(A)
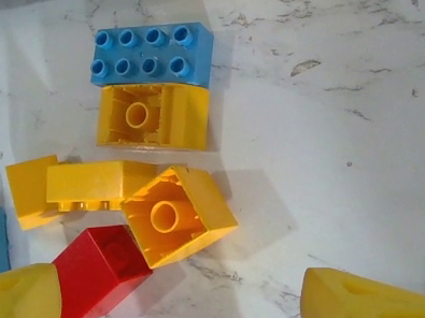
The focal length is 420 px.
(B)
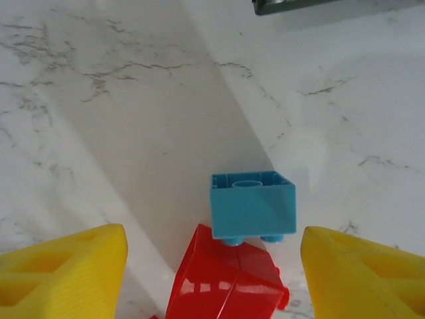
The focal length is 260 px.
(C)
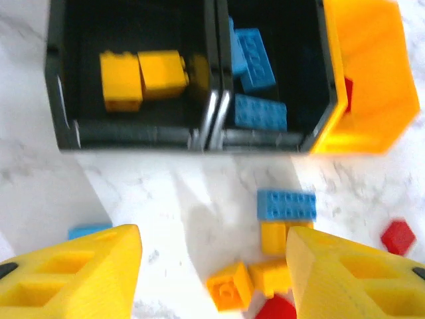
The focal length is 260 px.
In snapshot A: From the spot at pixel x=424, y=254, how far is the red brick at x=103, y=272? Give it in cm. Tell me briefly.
Best guess: 13.8 cm.
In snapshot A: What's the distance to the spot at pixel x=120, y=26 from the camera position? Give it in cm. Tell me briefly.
It's 24.7 cm away.
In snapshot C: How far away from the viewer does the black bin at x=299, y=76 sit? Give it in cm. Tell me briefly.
28.3 cm, roughly.
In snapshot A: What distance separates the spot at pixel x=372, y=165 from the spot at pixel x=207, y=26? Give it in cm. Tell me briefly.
I get 11.0 cm.
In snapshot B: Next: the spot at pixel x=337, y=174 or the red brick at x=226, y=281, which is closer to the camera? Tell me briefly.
the red brick at x=226, y=281
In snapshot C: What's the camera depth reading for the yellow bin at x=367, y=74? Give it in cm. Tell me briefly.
Close to 32.8 cm.
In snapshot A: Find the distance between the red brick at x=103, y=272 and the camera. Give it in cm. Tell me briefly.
19.8 cm.
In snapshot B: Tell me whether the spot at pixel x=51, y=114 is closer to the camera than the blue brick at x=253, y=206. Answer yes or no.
No
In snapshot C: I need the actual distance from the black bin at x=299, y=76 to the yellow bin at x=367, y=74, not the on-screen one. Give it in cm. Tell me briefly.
Close to 11.4 cm.
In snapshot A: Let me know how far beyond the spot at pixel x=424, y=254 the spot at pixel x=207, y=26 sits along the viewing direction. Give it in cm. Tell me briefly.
Looks like 4.4 cm.
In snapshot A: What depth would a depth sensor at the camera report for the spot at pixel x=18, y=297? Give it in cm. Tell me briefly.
Roughly 7.4 cm.
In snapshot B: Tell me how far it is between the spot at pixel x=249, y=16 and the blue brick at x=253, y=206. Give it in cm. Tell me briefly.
About 8.5 cm.
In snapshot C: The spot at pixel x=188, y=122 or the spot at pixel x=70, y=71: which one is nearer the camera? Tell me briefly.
The spot at pixel x=70, y=71 is the nearer one.
